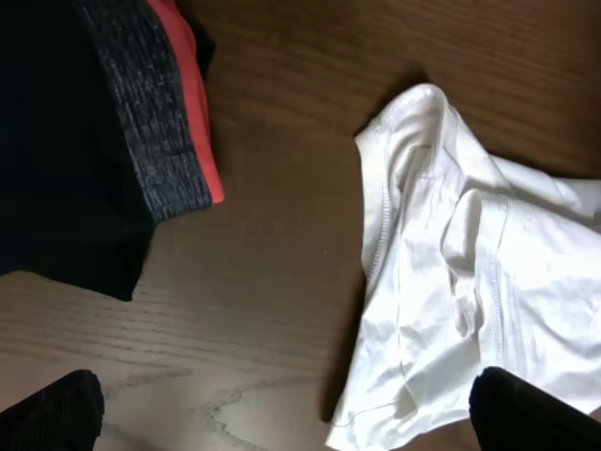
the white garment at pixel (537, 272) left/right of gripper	right
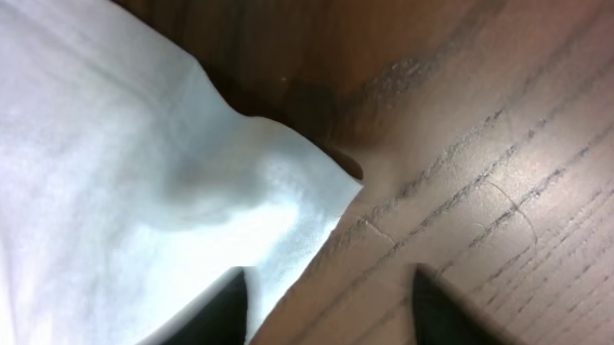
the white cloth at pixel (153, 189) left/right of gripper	left
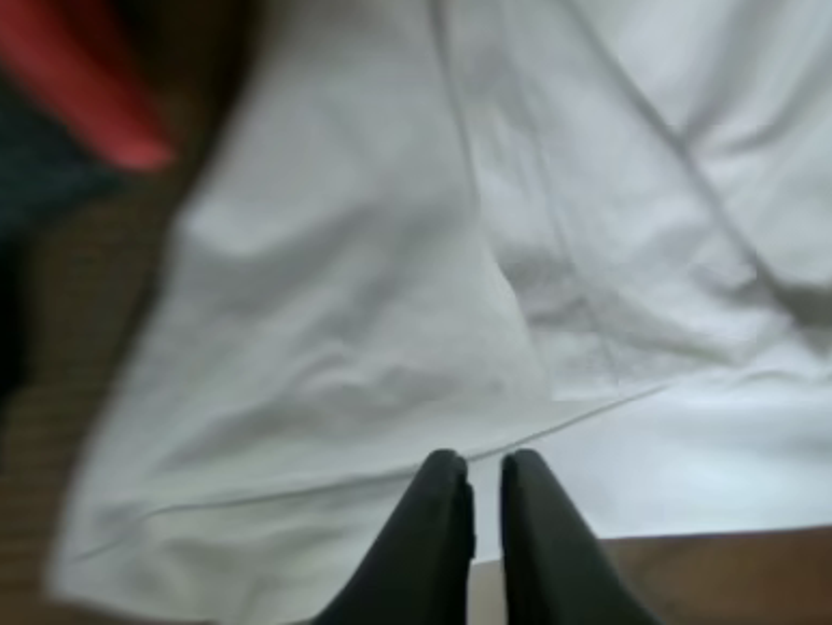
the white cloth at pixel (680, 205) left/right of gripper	right
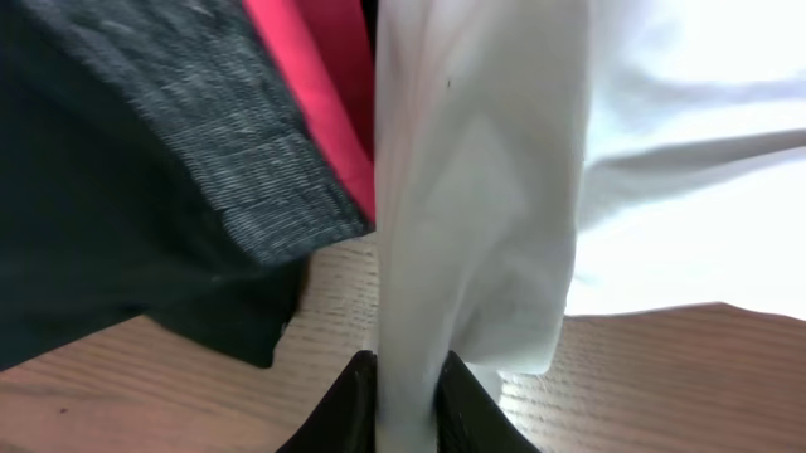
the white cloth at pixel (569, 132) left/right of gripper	right
